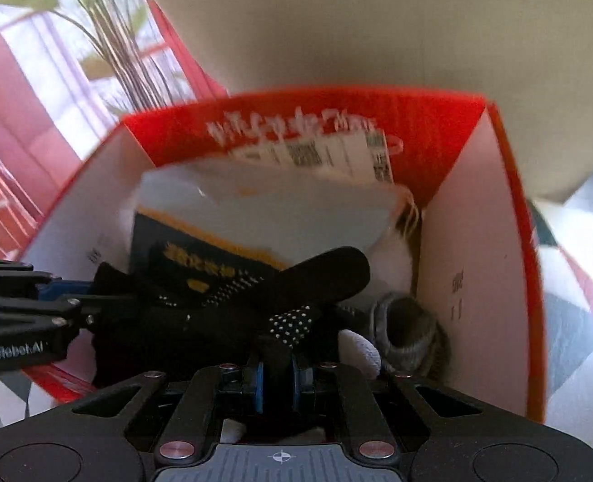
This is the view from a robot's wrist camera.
Which is the far one, the spot at [196, 132] or the spot at [277, 294]? The spot at [196, 132]
Estimate the distance between the camera and the spot at [84, 242]. I need it in cm. 24.1 cm
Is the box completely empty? No, there are several items inside it.
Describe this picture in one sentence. A black robot gripper is reaching into an open box with a red rim and pale inner sides, which holds dark fabric items with white dots, a rolled-up grey item and a clear plastic package.
Guess how far the spot at [262, 259] is from the lens. I need it in cm. 17.7 cm
Check whether the distance from the camera to the box wall seen at [475, 271] is below 9.4 cm. Return a boolean. False
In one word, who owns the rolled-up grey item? Unknown
